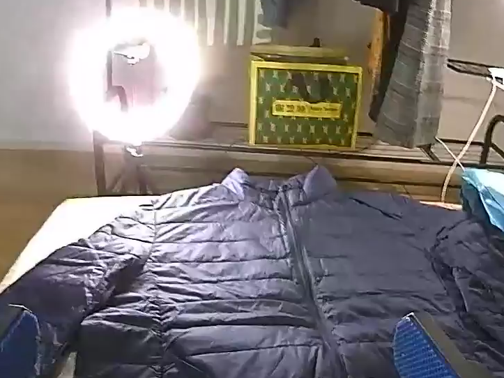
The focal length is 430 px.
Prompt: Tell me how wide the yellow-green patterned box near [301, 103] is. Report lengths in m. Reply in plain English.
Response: Approximately 0.33 m.

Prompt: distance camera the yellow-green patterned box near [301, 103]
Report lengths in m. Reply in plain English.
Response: 1.23 m or so.

